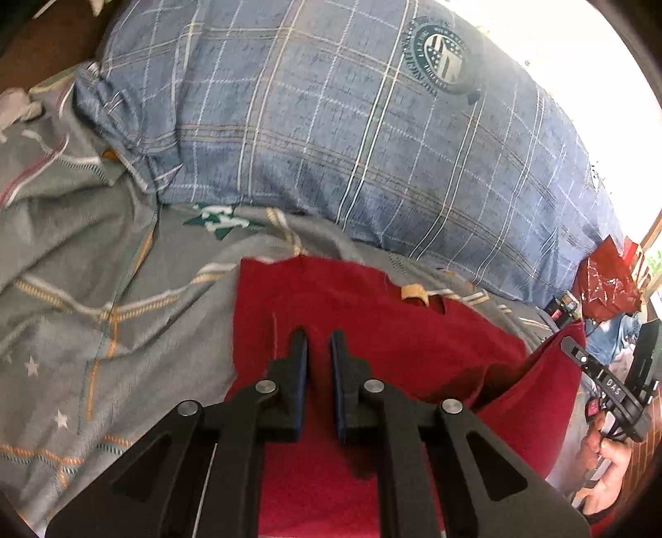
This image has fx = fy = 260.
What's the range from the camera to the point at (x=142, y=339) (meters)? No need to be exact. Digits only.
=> 0.17
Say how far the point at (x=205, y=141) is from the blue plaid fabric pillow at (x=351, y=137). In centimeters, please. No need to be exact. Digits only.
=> 19
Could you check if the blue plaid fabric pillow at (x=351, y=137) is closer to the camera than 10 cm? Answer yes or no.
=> No.
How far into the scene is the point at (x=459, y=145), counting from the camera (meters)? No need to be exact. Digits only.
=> 0.31
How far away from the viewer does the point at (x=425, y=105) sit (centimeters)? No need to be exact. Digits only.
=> 28
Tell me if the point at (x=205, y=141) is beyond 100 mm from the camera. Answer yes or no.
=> Yes.
